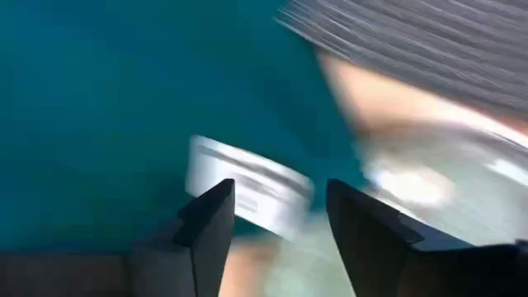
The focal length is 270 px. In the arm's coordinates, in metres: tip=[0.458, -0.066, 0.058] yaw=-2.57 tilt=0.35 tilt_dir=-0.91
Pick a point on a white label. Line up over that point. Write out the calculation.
White label: at (248, 194)
Where the gripper would land: (284, 179)
Offset right in the picture ≈ -0.023 m
Offset up in the picture ≈ -0.009 m
Picture right, in the arm's axes = (cos(yaw), sin(yaw)) = (cos(-2.57), sin(-2.57)) = (-0.841, -0.541)
Picture up, in the arm's axes = (-sin(yaw), cos(yaw)) = (0.541, -0.841)
Move = offset right * picture right + offset up * picture up = -0.023 * (-0.841, -0.541) + (-0.009) * (0.541, -0.841) = (0.014, 0.020) m
Goal = tip + move = (0.458, -0.066) + (0.014, 0.020) = (0.472, -0.046) m
Length of the move = sqrt(0.014^2 + 0.020^2) = 0.024 m
Already lined up (within 0.02 m)? 0.024 >= 0.02, so no
